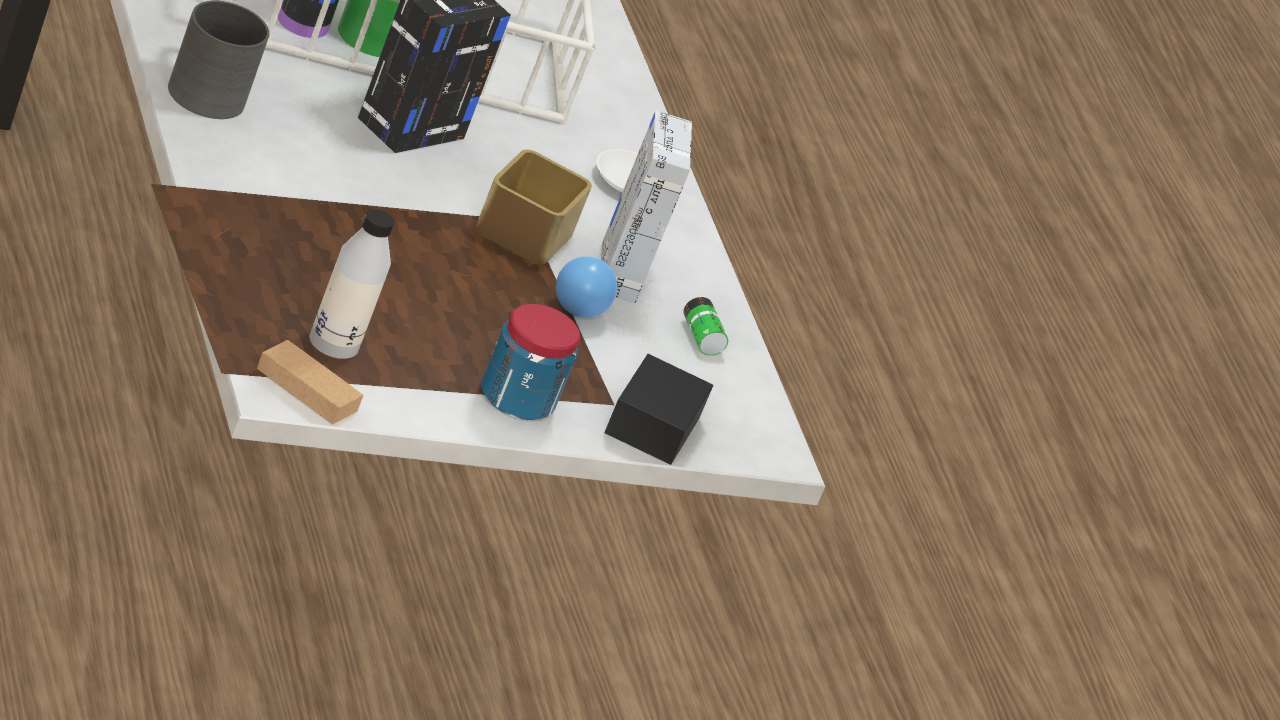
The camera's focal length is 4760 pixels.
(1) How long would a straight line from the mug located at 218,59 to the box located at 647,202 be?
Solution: 49 centimeters
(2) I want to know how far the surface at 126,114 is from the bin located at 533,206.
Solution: 187 centimeters
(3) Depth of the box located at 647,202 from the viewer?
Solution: 505 centimeters
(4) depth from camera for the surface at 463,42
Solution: 516 centimeters
